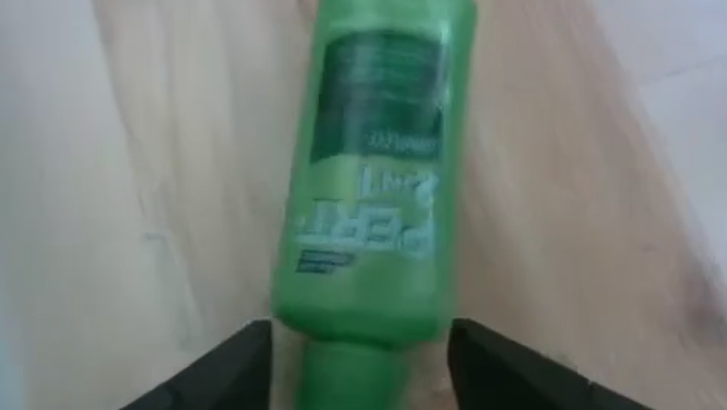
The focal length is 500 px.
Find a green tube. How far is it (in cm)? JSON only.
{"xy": [361, 287], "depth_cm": 9.6}
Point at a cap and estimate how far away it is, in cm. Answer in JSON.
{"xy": [355, 373], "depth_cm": 9.6}
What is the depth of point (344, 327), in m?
0.10
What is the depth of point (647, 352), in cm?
11.9
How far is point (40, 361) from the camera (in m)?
0.12
